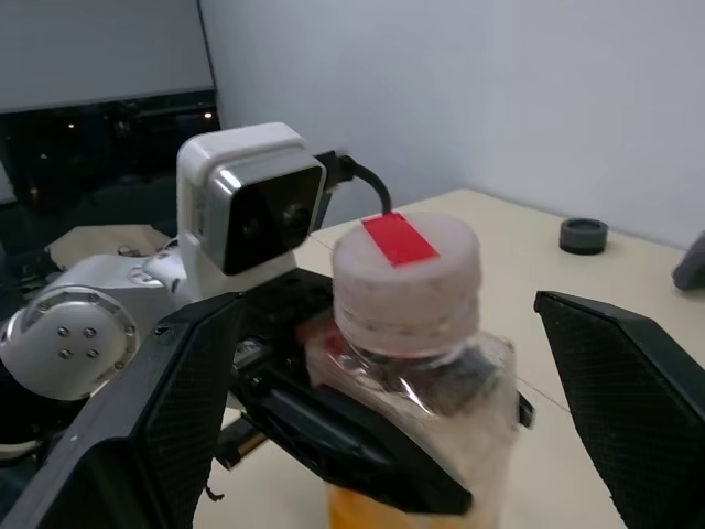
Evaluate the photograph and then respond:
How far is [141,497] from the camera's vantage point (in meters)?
0.06

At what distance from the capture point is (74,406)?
0.776ft

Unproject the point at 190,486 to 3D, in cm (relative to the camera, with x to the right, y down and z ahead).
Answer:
(-2.7, 3.6, 7.0)

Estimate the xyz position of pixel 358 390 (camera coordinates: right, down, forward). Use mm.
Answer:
(2, 35, 124)

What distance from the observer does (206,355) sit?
0.08m

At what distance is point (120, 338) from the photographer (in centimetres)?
21.7

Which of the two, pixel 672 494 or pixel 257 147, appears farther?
pixel 257 147

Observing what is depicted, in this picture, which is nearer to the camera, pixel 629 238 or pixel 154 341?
pixel 154 341

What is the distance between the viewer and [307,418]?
12.6cm

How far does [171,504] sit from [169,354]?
0.02 meters

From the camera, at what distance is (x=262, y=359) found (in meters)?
0.14

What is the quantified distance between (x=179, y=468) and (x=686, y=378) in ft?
0.26

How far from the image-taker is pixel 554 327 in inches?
3.79

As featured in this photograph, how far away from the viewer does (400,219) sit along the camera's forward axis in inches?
5.04

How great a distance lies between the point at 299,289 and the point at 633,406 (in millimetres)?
134

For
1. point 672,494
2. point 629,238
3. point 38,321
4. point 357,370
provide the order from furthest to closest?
point 629,238 → point 38,321 → point 357,370 → point 672,494

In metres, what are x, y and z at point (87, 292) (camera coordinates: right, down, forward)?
(-0.130, 0.011, 0.209)

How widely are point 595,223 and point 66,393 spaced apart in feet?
2.15

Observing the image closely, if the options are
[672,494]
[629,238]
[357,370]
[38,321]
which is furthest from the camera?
[629,238]

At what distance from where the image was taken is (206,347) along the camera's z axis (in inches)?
3.12

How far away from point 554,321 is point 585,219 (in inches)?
24.43

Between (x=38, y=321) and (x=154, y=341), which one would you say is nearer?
(x=154, y=341)

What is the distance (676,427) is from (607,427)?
1.6 cm
